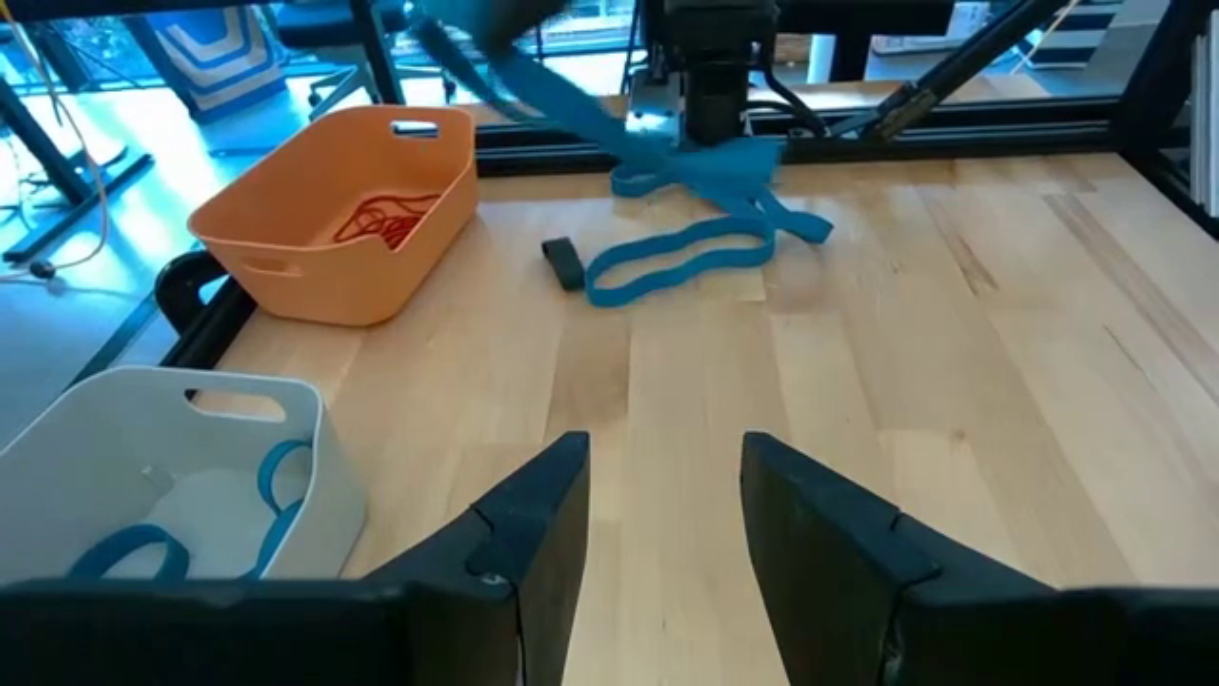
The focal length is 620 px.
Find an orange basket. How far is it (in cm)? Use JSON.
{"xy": [328, 229], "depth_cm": 52.4}
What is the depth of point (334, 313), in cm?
42.1
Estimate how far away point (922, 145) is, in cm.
52.9
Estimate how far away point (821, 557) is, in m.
0.07
